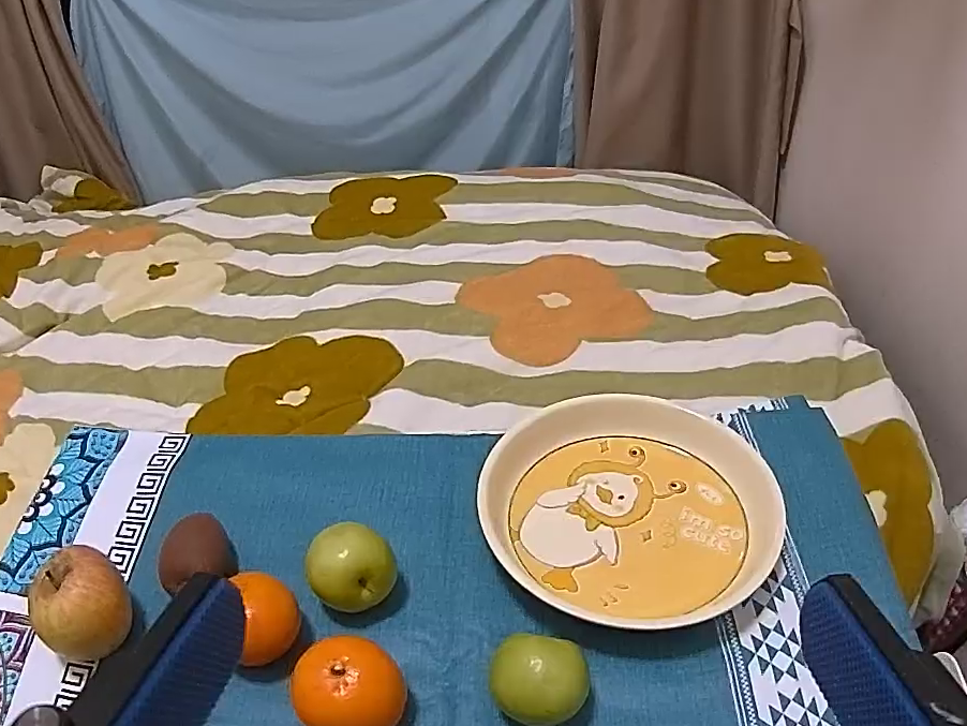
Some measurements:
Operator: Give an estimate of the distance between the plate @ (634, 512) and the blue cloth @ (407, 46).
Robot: 141.4cm.
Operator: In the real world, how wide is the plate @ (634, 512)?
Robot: 20.1cm.
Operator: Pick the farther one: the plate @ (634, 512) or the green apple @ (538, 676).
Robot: The plate.
